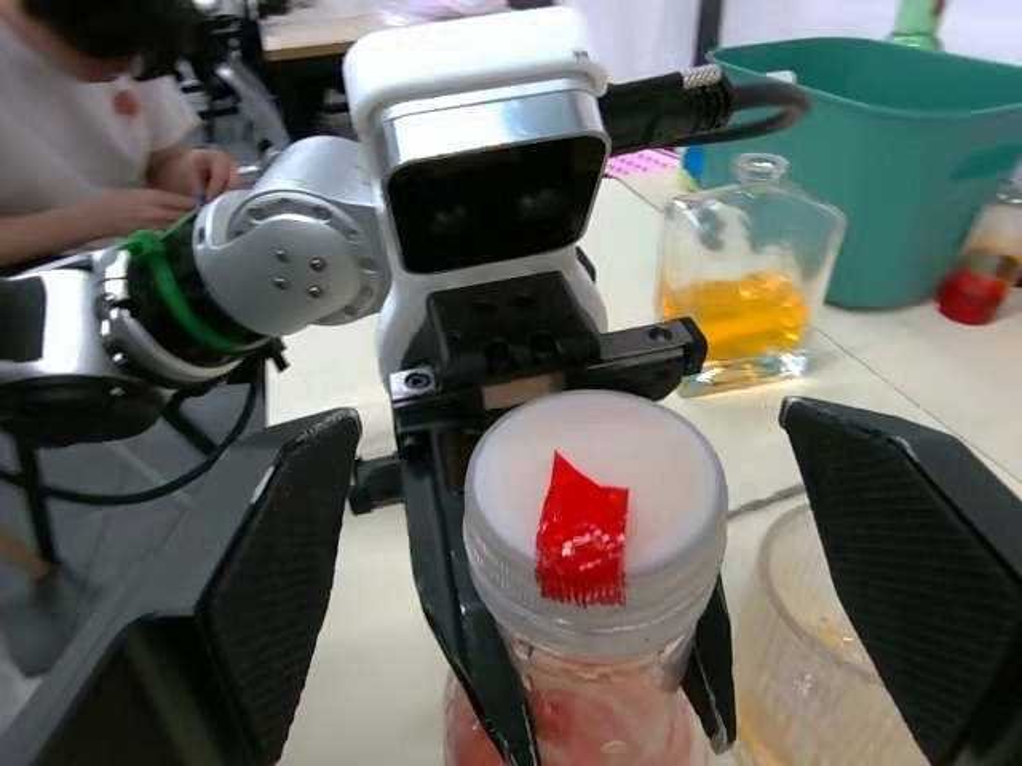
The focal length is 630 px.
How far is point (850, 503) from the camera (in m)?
0.084
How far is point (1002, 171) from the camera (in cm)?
43.0
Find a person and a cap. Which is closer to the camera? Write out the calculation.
Person: at (96, 150), depth ~ 91.2 cm
Cap: at (590, 487), depth ~ 8.9 cm
Comparison: 8.9 < 91.2
Answer: cap
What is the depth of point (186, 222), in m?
0.247
